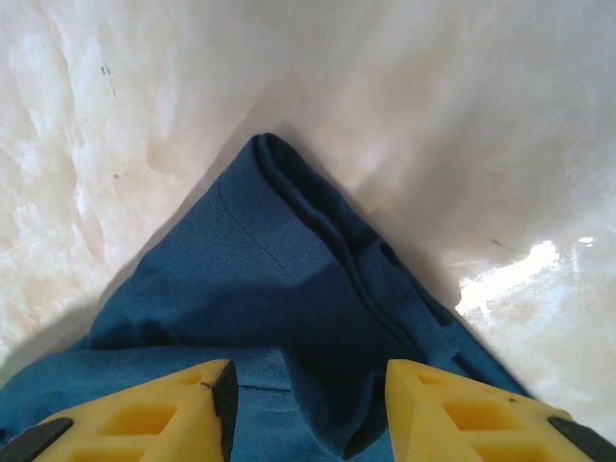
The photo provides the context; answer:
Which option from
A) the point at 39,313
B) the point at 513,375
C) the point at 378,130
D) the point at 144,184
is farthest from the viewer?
the point at 39,313

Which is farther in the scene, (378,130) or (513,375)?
(513,375)

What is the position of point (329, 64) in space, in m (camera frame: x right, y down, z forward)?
(0.005, -0.044, 0.096)

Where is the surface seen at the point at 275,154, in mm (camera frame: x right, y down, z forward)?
(-9, -23, 109)

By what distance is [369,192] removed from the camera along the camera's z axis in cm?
10.9

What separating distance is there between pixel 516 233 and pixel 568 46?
4.4 centimetres

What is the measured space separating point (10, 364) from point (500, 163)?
1.176 feet

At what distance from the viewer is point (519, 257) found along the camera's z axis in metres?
0.10

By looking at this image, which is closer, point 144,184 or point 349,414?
point 349,414

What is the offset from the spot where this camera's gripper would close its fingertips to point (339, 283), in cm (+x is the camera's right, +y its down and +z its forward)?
(0.9, -2.1, 2.1)

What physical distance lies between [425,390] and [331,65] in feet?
0.26

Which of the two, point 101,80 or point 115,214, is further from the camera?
point 115,214

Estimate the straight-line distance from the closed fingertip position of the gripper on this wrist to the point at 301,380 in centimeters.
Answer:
3.1

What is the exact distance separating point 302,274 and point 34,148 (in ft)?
0.42

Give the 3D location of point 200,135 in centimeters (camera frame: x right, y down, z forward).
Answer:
(-3.5, -3.2, 12.1)

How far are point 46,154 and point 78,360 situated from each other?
94 mm

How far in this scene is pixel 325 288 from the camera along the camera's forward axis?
0.12 m

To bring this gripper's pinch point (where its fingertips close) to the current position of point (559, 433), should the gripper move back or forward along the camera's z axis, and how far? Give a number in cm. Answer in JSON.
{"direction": "back", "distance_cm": 3.4}

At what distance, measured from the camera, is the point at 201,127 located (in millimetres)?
120

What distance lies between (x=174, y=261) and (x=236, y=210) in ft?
0.12

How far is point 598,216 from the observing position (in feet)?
0.29

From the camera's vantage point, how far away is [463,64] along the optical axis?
0.09 m

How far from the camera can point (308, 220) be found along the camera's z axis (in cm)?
11.1

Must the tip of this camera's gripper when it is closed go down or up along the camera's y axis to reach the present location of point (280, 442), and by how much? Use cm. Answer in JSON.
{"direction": "down", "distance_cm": 5.1}

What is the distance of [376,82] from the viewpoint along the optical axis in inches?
3.71

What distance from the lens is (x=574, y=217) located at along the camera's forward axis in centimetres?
9.2

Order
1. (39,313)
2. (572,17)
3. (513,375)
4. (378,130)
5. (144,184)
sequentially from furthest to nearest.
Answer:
(39,313) → (144,184) → (513,375) → (378,130) → (572,17)
